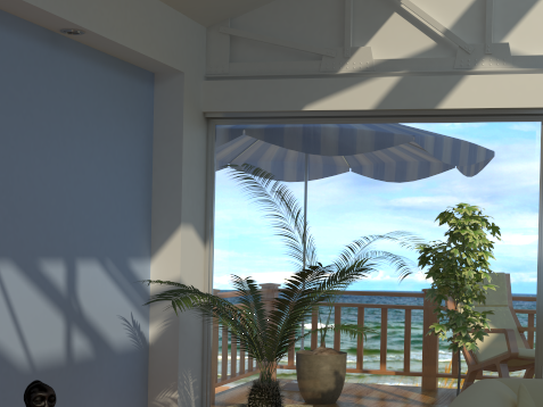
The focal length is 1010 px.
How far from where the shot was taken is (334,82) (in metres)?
6.36

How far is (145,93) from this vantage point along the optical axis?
247 inches

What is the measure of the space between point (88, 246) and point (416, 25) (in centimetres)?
244

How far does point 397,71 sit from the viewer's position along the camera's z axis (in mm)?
6285

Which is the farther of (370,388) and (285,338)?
(370,388)

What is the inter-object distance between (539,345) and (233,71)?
2602 mm

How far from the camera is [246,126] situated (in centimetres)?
666

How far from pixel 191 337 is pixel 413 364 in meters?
1.43

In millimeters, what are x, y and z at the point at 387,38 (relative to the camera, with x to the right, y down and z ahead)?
(730, -1035, 6367)

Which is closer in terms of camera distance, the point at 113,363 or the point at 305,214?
the point at 113,363

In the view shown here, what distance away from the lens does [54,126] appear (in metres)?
5.26

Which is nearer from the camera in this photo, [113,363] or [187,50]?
[113,363]

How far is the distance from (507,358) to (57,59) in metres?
3.13

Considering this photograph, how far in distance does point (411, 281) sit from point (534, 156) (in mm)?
1075

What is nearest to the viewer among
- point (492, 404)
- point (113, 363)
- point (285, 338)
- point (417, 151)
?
point (492, 404)

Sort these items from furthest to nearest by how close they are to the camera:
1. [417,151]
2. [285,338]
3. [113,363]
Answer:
[417,151], [113,363], [285,338]

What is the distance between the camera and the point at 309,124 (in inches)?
257

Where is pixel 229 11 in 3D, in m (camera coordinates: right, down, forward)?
(-0.26, -1.22, 6.54)

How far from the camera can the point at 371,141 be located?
252 inches

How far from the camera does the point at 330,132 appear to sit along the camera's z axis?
6477mm

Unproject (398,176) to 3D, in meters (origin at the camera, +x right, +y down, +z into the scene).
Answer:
(0.80, -0.17, 6.33)

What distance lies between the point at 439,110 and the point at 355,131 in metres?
0.56

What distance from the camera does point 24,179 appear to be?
16.4 ft
